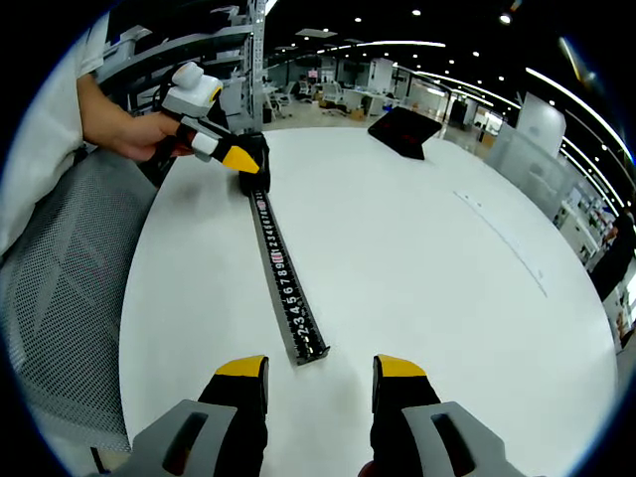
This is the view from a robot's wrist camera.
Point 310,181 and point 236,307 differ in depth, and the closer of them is point 236,307.
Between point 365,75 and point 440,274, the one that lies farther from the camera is point 365,75.
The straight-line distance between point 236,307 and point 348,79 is 6.29 meters.
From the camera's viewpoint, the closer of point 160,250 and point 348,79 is point 160,250.
